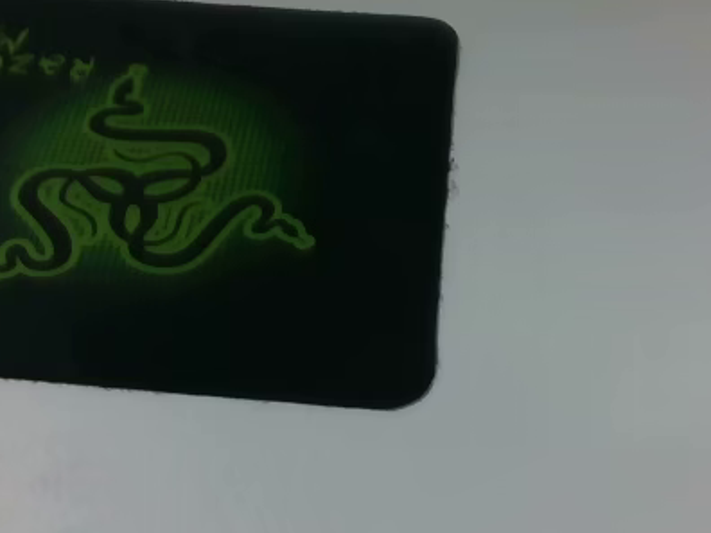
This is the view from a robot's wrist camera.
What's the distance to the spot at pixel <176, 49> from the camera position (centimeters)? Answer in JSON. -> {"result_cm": 56.6}
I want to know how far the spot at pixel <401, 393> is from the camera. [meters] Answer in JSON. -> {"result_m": 0.430}
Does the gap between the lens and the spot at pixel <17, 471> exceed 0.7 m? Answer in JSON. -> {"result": false}
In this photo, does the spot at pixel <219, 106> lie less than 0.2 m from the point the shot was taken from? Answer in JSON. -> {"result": false}
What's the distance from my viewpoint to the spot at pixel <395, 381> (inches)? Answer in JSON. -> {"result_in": 17.1}
